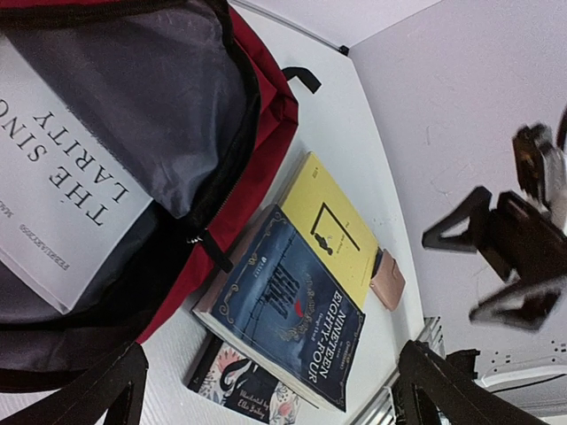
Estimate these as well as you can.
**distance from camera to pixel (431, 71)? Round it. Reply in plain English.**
The range from the camera to pixel (431, 71) is 60 cm.

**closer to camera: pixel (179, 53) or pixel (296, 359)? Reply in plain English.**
Depth-wise, of pixel (179, 53) and pixel (296, 359), the nearer is pixel (179, 53).

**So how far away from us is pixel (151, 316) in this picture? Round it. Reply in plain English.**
The camera sees pixel (151, 316) at a depth of 17 cm.

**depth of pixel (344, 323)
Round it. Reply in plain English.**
The picture puts pixel (344, 323) at a depth of 35 cm.

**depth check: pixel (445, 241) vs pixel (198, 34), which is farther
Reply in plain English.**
Measured from the camera, the farther of pixel (445, 241) and pixel (198, 34) is pixel (445, 241).

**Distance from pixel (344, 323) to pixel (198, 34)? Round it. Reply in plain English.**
Going straight from pixel (198, 34) to pixel (344, 323) covers 35 cm.

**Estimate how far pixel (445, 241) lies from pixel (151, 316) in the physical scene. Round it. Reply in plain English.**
Pixel (151, 316) and pixel (445, 241) are 24 cm apart.

